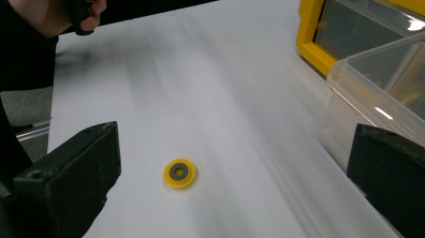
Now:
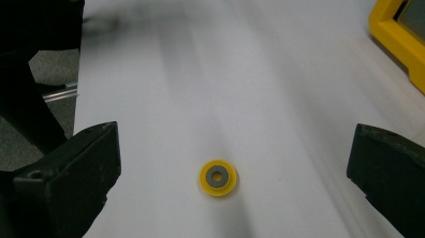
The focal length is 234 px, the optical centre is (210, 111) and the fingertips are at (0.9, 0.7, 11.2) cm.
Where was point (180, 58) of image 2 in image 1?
[146, 81]
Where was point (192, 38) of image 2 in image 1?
[156, 64]
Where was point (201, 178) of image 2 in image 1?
[165, 174]
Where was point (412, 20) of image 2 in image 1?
[325, 42]
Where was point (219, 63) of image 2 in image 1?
[180, 83]
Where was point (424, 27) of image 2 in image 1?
[332, 46]
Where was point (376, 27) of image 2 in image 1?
[301, 48]
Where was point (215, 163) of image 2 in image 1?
[176, 161]
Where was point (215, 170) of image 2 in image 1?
[177, 167]
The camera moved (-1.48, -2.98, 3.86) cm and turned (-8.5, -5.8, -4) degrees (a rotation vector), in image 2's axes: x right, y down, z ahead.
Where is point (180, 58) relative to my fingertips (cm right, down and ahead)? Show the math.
In image 1: (146, 81)
Lens distortion: small
Without the rotation = (146, 81) rotated by (8.5, 5.8, 4) degrees = (173, 42)
Parallax in y = 42 − 58 = -16 px
Pixels from centre = 42 − 111 = -69 px
Depth = (focal length × move down − pixels from centre × move ahead) / parallax = (234 × (-2.98) − (-69) × 3.86) / (-16) = (-697.32 − (-266.34)) / (-16) = -430.98 / (-16) = 26.9 cm
Right of the camera = (x − centre x) × depth / focal length = (180 − 210) × 26.9 / 234 = -3.4 cm
Down from the camera = (y − centre y) × depth / focal length = (58 − 111) × 26.9 / 234 = -6.1 cm
From the fingertips = (right, down, depth) − fingertips = (-3.4, -6.1, 26.9) − (0.9, 0.7, 11.2) = (-4.3, -6.8, 15.7) cm
Would closing now pinch that exact spot? no
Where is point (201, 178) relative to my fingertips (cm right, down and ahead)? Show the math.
In image 1: (165, 174)
Lens distortion: small
Without the rotation = (165, 174) rotated by (8.5, 5.8, 4) degrees = (187, 135)
Parallax in y = 135 − 178 = -43 px
Pixels from centre = 135 − 111 = 24 px
Depth = (focal length × move down − pixels from centre × move ahead) / parallax = (234 × (-2.98) − 24 × 3.86) / (-43) = (-697.32 − 92.64) / (-43) = -789.96 / (-43) = 18.4 cm
Right of the camera = (x − centre x) × depth / focal length = (201 − 210) × 18.4 / 234 = -0.7 cm
Down from the camera = (y − centre y) × depth / focal length = (178 − 111) × 18.4 / 234 = 5.3 cm
From the fingertips = (right, down, depth) − fingertips = (-0.7, 5.3, 18.4) − (0.9, 0.7, 11.2) = (-1.6, 4.6, 7.2) cm
Would closing now pinch that exact spot? no
